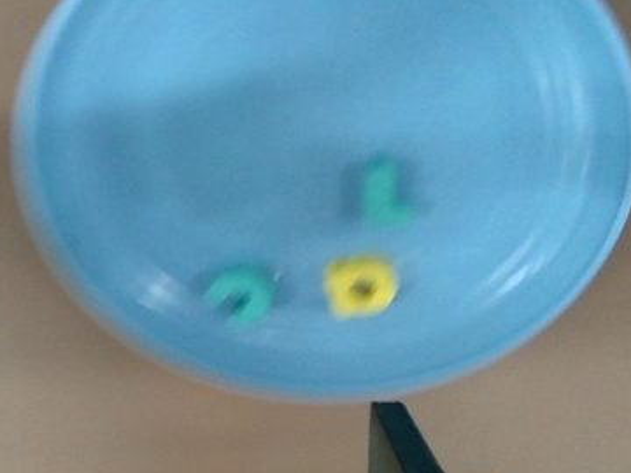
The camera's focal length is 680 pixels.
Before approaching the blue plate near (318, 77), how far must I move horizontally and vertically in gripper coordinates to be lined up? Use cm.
Right 4.3 centimetres and up 8.4 centimetres.

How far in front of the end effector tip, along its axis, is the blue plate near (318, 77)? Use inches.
2.5 inches.

